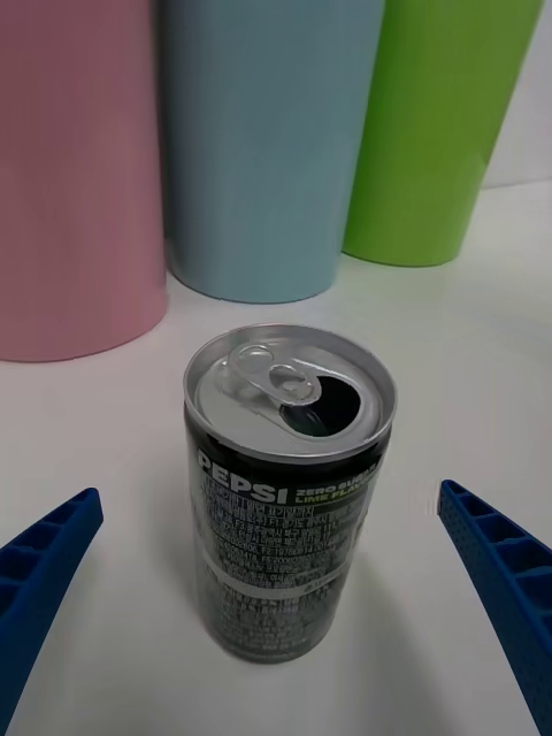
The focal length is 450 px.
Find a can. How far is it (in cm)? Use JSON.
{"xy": [288, 507], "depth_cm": 10.1}
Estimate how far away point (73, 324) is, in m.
0.271
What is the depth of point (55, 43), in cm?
19.4
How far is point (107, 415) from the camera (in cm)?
24.6
